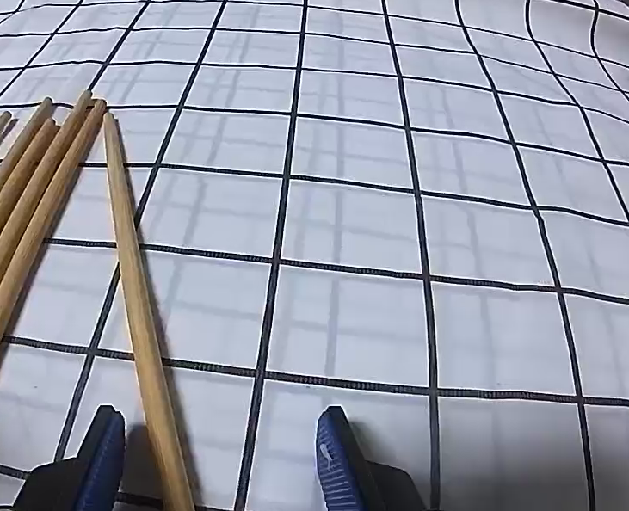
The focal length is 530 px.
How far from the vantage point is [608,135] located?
230mm

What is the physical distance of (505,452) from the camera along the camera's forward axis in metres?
0.127

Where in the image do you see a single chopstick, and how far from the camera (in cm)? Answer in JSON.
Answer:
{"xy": [149, 335], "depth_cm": 13.7}

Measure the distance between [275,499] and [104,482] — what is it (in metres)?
0.043

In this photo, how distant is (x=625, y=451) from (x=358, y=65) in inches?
7.81

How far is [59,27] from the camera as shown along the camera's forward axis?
266 mm

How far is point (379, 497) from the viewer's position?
3.35 inches

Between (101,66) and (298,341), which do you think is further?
(101,66)

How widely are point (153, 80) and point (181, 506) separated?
7.35 inches

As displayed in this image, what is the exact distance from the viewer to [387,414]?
132 millimetres

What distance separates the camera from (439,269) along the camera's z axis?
0.166m

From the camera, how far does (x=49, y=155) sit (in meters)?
0.183

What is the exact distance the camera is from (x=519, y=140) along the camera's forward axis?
21.7cm

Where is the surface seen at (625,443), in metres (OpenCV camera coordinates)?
(0.095, 0.051, 0.130)

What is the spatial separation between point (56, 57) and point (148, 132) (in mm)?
96

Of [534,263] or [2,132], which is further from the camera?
[2,132]

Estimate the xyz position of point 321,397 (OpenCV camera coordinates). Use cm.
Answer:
(0.2, 3.6, 13.4)

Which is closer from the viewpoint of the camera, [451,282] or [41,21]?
[451,282]
